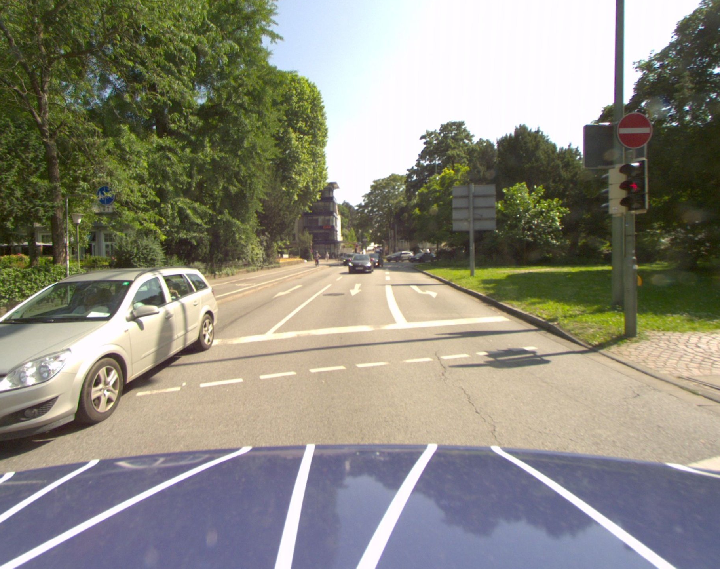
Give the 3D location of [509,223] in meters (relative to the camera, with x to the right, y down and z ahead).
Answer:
(10.73, -4.54, 28.19)

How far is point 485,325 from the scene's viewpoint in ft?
30.7

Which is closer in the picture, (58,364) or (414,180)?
(58,364)

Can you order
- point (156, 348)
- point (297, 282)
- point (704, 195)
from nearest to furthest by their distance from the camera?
point (156, 348) → point (704, 195) → point (297, 282)

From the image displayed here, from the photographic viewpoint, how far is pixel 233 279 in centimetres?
2215

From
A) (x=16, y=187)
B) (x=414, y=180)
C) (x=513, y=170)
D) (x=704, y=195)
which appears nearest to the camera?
(x=16, y=187)

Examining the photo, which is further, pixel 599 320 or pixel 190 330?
pixel 599 320

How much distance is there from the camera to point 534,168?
3111 cm

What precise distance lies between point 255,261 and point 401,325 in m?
23.0

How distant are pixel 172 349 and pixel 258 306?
7.26m

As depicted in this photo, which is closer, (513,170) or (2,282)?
(2,282)

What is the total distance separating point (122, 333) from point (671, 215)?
17.1 m

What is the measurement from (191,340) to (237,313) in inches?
206

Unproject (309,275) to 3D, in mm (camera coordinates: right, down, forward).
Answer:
(-4134, -745, 27795)

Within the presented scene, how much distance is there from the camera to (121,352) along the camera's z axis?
11.9 feet

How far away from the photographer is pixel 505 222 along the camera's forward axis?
31198mm

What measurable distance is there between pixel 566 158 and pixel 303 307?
94.0 feet

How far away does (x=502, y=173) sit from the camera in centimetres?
3187

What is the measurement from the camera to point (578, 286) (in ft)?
49.4

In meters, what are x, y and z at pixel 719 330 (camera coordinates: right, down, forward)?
(6.45, 0.80, 7.64)

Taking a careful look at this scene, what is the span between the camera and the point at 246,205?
22.9 meters

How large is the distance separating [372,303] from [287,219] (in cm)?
2285

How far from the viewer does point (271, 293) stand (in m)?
15.8
